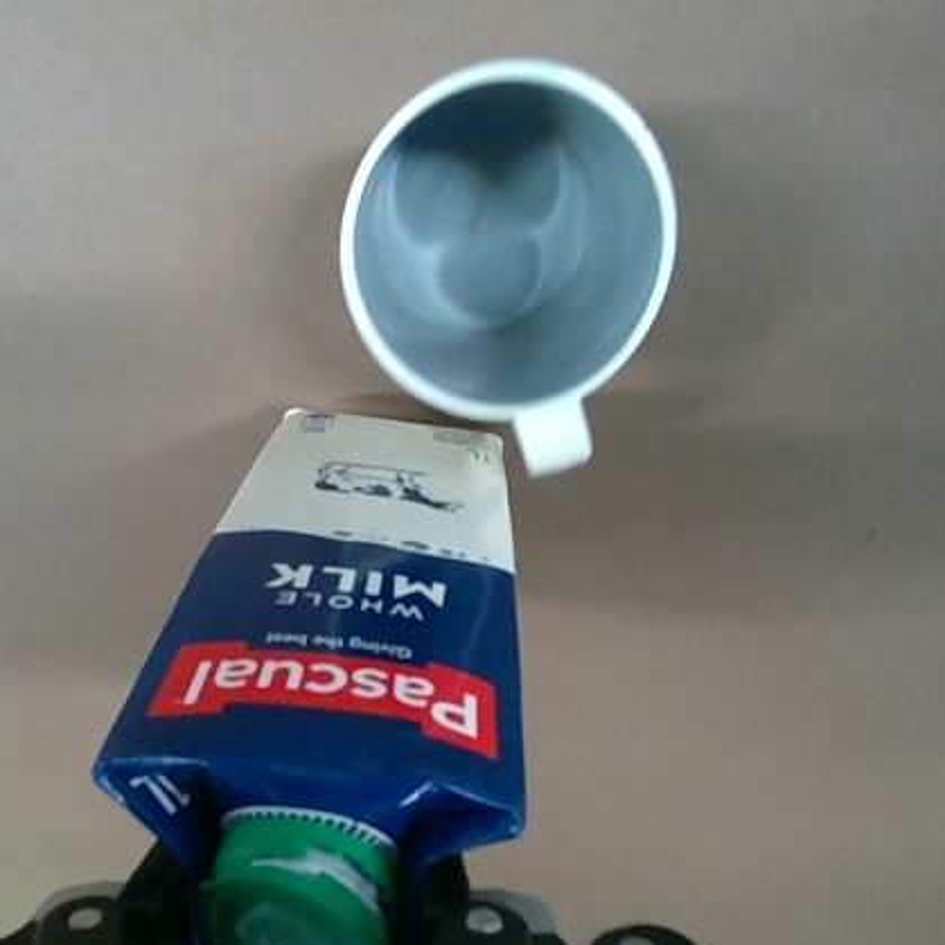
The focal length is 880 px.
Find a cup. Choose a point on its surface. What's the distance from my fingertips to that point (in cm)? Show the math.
Where the fingertips would meet: pixel (313, 881), depth: about 16.4 cm
Cup: pixel (508, 224), depth: about 29.5 cm
Forward = object depth - fingertip depth = 29.5 - 16.4 = 13.1 cm
Right of the fingertips: about 5.8 cm
Down from the fingertips: about -17.3 cm
Distance = sqrt(forward^2 + right^2 + down^2) = sqrt(13.1^2 + 5.8^2 + (-17.3)^2) = 22.5 cm
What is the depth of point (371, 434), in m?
0.260
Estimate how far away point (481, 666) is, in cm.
15.2
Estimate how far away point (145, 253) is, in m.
0.308
